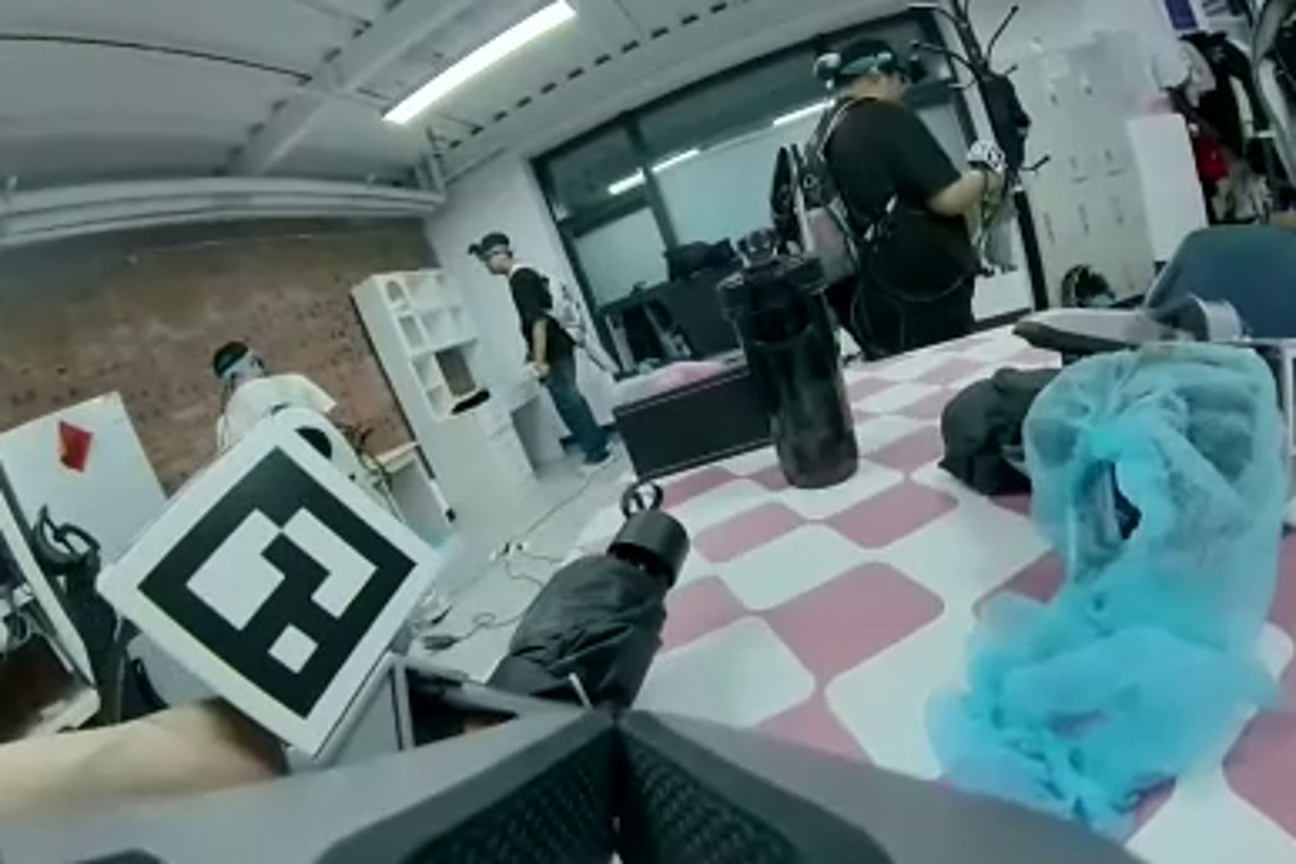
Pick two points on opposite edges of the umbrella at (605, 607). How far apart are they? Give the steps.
Actual size ≈ 5.6 cm
Edges: (547, 581), (660, 633)
Size in the image = √((660 - 547)² + (633 - 581)²) = 124 px
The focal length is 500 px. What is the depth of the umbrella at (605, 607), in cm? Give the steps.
Depth = focal length × actual size / size in the image = 500 × 5.6 / 124 = 22.6 cm
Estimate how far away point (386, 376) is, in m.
3.591
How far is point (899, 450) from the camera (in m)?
0.423
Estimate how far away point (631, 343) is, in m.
4.536
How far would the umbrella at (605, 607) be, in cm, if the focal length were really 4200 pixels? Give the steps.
Depth = focal length × actual size / size in the image = 4200 × 5.6 / 124 = 189.7 cm
